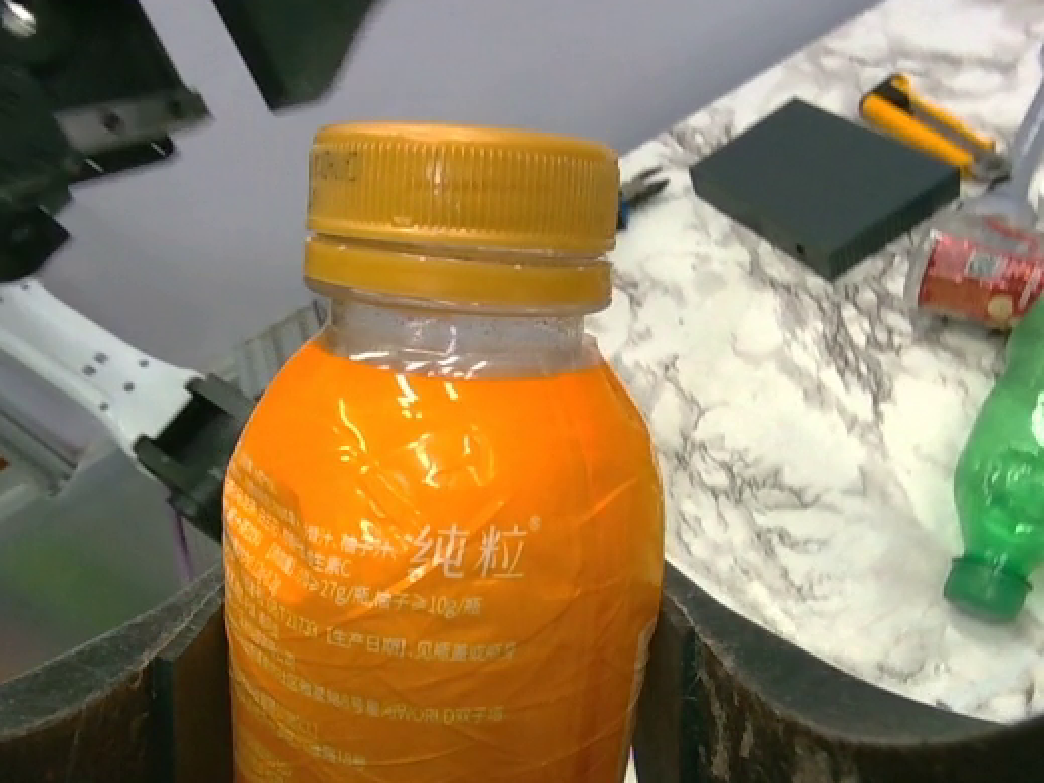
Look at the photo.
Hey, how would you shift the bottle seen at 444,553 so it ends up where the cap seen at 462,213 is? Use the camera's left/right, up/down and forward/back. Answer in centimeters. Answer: Right 0.2 cm, up 3.6 cm, back 0.1 cm
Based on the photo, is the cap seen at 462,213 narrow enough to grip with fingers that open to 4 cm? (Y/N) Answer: Y
